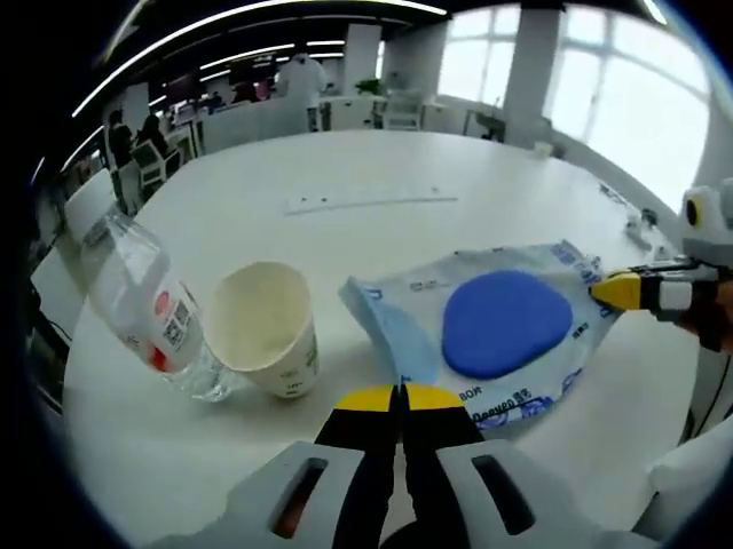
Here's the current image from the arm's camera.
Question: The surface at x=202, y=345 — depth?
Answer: 11.3 cm

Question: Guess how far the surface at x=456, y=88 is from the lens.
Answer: 283.5 cm

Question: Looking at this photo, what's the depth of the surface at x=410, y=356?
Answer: 13.4 cm

